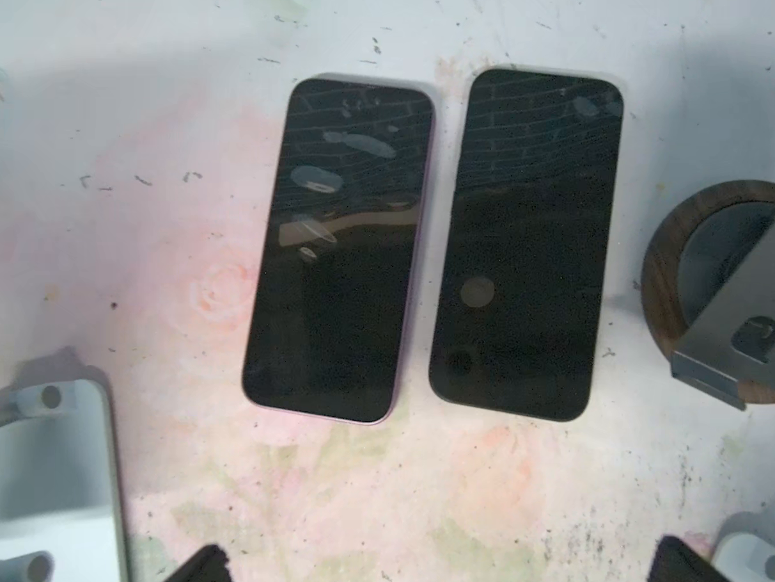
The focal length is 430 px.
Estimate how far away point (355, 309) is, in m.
0.196
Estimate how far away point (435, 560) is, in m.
0.190
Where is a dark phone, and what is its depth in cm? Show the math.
Pixel: (357, 134)
Edge pixels: (313, 413), (364, 84)
Size in pixels = √((364 - 313)² + (413 - 84)²) = 333 px
Physical size ≈ 14.6 cm
Depth = focal length × physical size / size in pixels = 430 × 14.6 / 333 = 18.9 cm
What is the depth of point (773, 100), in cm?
20.7
